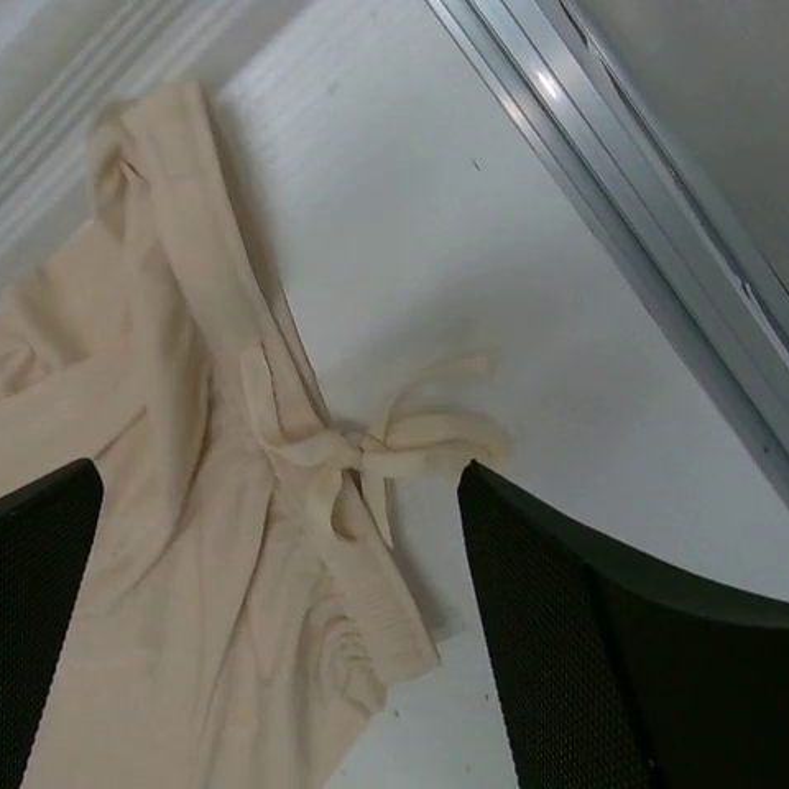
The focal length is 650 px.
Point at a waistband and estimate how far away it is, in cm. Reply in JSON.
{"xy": [203, 234], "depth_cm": 29.5}
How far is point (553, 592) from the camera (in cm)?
9.5
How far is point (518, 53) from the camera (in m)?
0.267
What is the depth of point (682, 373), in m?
0.297
